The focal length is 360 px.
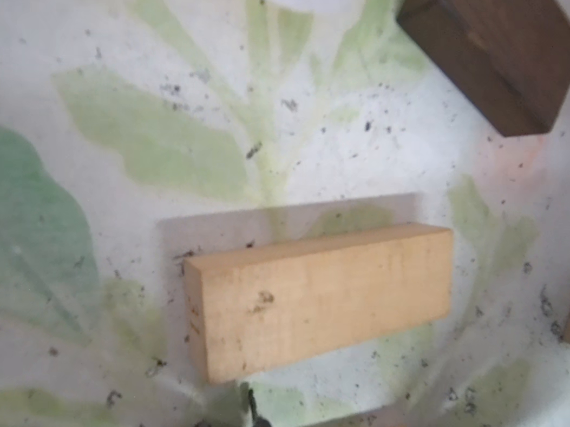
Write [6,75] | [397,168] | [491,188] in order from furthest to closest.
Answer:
[491,188] > [397,168] > [6,75]

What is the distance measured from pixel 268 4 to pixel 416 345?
0.357 feet

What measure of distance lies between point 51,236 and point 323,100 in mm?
74

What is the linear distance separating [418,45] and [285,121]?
5.0cm

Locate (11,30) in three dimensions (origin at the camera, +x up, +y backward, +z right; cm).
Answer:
(3.3, -6.5, -5.2)

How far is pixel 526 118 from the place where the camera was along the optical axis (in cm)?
12.7

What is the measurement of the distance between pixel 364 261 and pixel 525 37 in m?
0.077

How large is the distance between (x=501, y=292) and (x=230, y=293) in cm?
11.9

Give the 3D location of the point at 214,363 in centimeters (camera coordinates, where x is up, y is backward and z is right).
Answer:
(-3.1, -7.6, -1.6)

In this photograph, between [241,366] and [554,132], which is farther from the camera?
[554,132]

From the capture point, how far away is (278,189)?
0.097 m

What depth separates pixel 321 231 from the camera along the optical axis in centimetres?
10.5

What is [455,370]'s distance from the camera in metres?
0.142

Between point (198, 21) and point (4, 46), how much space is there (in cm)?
4.0

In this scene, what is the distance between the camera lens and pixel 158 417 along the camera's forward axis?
3.35 inches

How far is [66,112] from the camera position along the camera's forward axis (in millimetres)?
71

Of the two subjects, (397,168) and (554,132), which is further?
(554,132)

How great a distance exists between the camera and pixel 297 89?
0.321ft

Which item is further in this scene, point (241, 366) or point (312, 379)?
point (312, 379)

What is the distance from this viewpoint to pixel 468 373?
14.6 centimetres

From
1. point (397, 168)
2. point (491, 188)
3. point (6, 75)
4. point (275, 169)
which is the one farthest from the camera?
point (491, 188)

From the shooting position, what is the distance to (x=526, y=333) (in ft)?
0.530

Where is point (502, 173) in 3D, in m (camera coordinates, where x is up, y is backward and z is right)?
(0.013, -0.143, 0.076)
